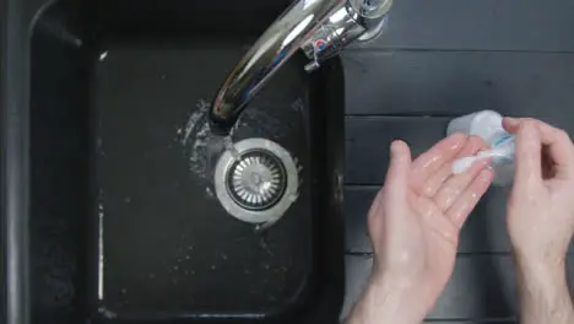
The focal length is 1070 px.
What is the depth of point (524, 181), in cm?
120.0
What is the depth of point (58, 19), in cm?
129.1
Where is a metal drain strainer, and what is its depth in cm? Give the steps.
Pixel: (256, 181)
Endpoints: (243, 140), (270, 221)
Size in the image = sqrt((270 - 243)^2 + (221 - 140)^2) = 85 px
True size ≈ 11.3 cm
Distance = focal length * true size / size in the image = 1070 * 11.3 / 85 = 142.2 cm
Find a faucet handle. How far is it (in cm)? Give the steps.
Pixel: (331, 37)
Endpoints: (306, 70), (352, 11)
Size in the image = sqrt((352 - 306)^2 + (70 - 11)^2) = 75 px
True size ≈ 7.9 cm
Distance = focal length * true size / size in the image = 1070 * 7.9 / 75 = 112.7 cm
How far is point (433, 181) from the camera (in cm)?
123.5
